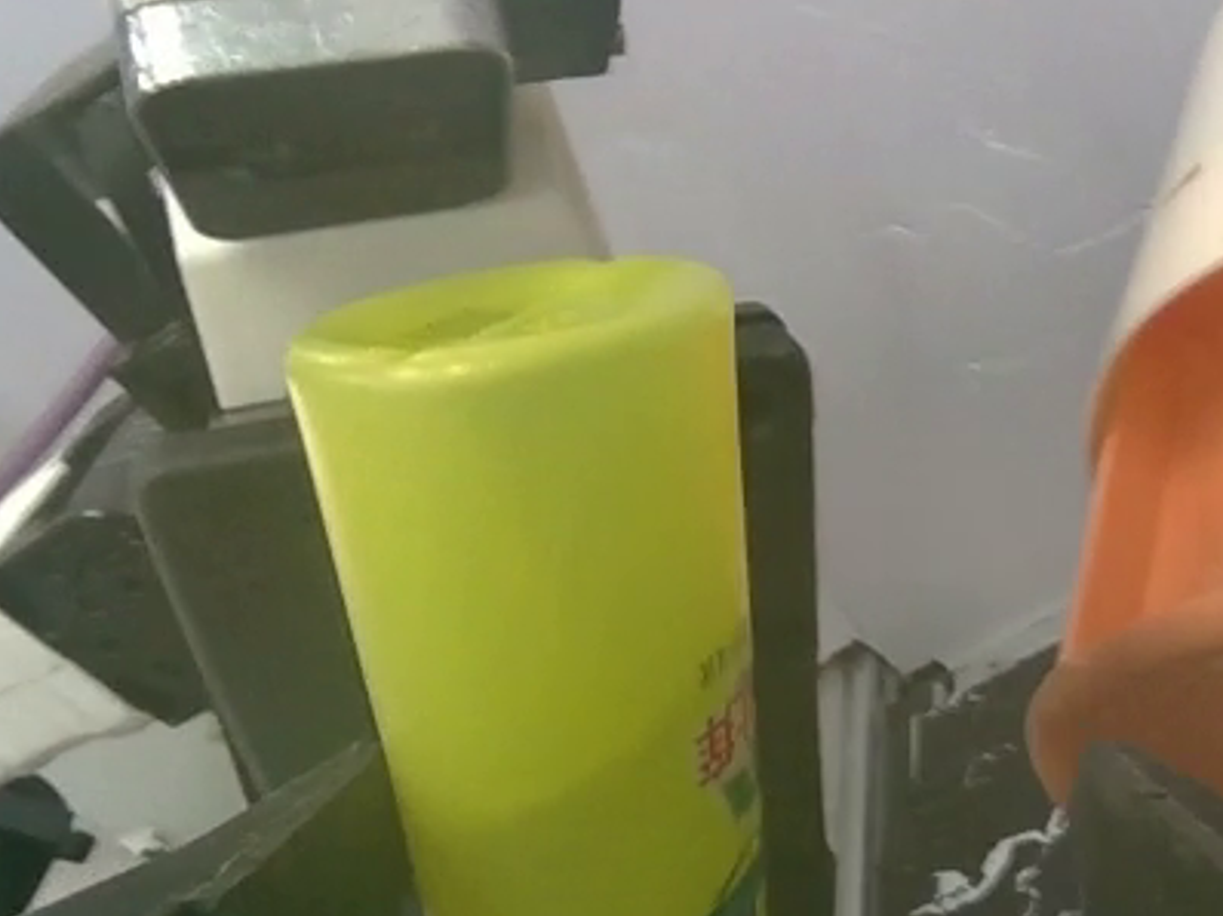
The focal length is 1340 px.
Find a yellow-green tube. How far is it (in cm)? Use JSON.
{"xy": [511, 394], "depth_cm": 11.4}
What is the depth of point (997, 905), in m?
0.601
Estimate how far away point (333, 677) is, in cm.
17.6
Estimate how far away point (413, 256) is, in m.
0.179
